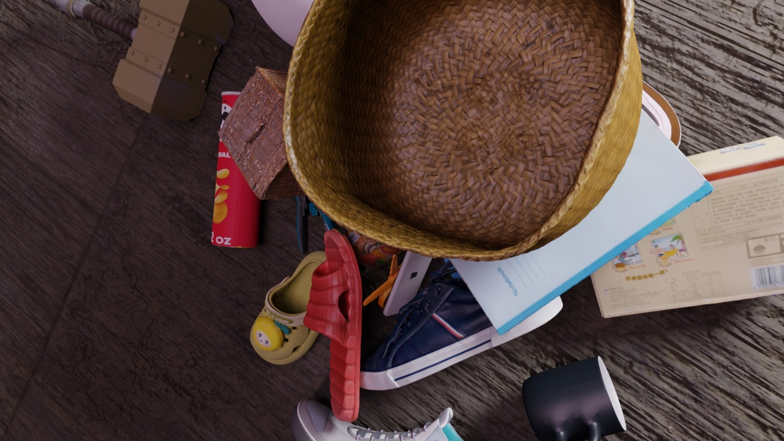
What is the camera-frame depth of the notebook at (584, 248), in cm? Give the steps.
Edges: (473, 295), (681, 151)
Physical size parallel to the image plane ≈ 26.6 cm
Size in the image = √((681 − 473)² + (295 − 151)²) = 253 px
Focal length ≈ 560 px
Distance = focal length × physical size / size in the image = 560 × 26.6 / 253 = 58.9 cm
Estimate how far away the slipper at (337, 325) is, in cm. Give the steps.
Edges: (337, 231), (337, 419)
Physical size parallel to the image plane ≈ 24.1 cm
Size in the image = 419 − 231 = 188 px
Distance = focal length × physical size / size in the image = 560 × 24.1 / 188 = 71.8 cm
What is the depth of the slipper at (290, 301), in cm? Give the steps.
Edges: (320, 251), (270, 363)
Physical size parallel to the image plane ≈ 17.4 cm
Size in the image = √((320 − 270)² + (363 − 251)²) = 123 px
Distance = focal length × physical size / size in the image = 560 × 17.4 / 123 = 79.2 cm
